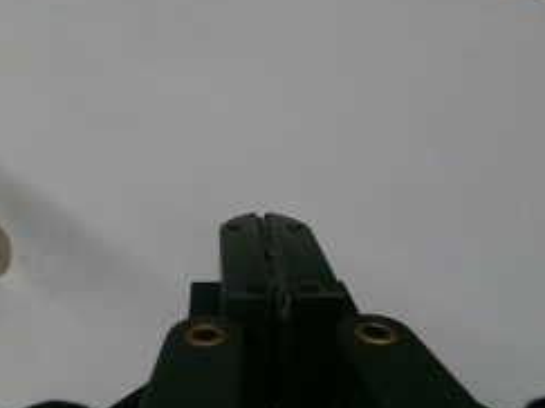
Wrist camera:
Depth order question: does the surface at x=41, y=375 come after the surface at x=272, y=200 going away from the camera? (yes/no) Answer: no
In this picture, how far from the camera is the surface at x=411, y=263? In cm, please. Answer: 20.3
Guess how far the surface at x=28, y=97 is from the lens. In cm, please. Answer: 24.1
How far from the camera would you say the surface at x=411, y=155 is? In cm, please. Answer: 23.7
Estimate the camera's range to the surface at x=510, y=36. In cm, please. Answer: 29.5
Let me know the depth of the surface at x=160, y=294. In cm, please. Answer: 18.5
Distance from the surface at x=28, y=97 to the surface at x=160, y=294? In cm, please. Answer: 13.5
